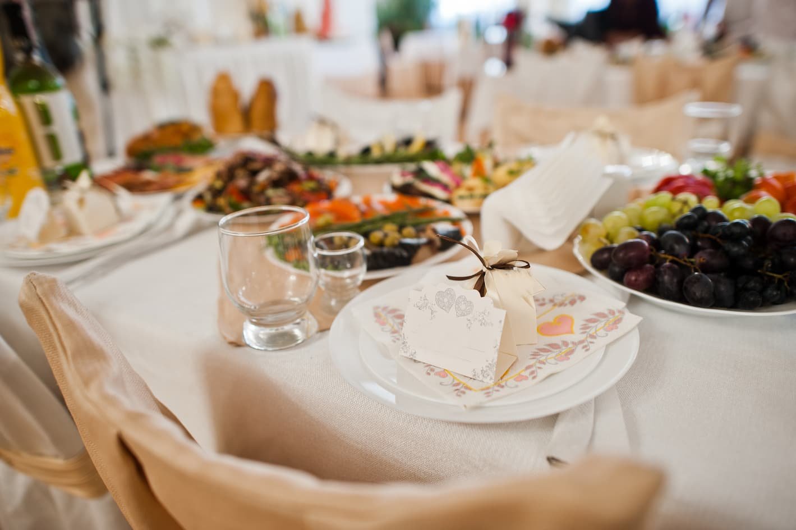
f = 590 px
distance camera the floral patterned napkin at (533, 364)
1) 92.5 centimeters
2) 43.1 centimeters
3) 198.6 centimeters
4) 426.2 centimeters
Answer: 2)
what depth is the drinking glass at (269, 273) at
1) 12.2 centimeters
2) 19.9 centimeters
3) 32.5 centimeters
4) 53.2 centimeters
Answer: 4)
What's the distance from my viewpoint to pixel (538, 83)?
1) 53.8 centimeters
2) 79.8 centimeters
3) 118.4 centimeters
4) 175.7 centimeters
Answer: 4)
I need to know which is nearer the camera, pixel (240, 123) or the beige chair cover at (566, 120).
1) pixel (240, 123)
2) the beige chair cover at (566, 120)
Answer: 2)
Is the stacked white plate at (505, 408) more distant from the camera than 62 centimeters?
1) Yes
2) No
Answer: 2)
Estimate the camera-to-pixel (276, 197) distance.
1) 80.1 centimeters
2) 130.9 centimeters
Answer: 1)
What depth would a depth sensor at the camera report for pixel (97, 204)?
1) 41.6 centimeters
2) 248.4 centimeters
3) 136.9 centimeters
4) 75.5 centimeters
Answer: 4)
